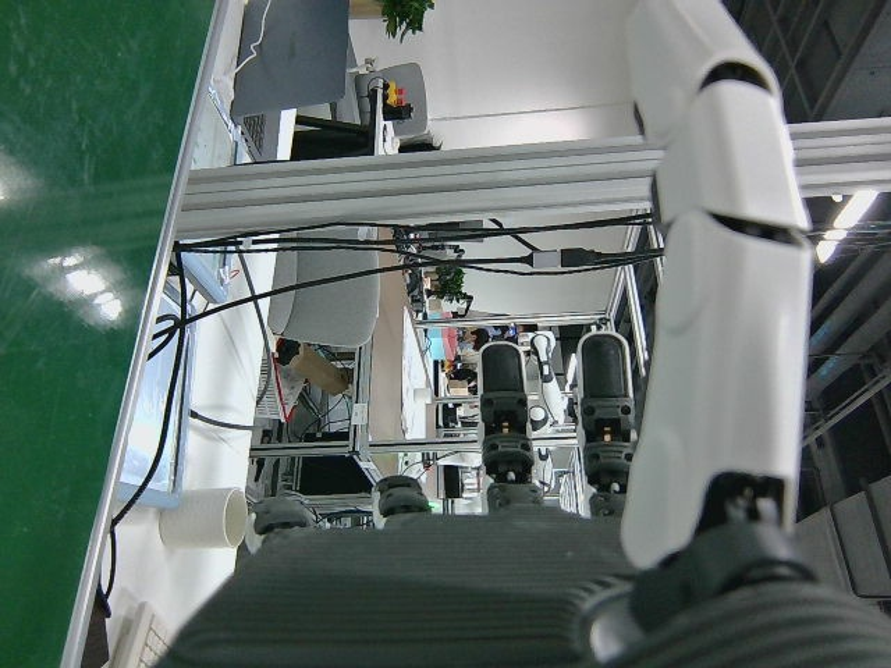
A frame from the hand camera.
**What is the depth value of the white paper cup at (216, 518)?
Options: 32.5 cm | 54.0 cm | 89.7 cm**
89.7 cm

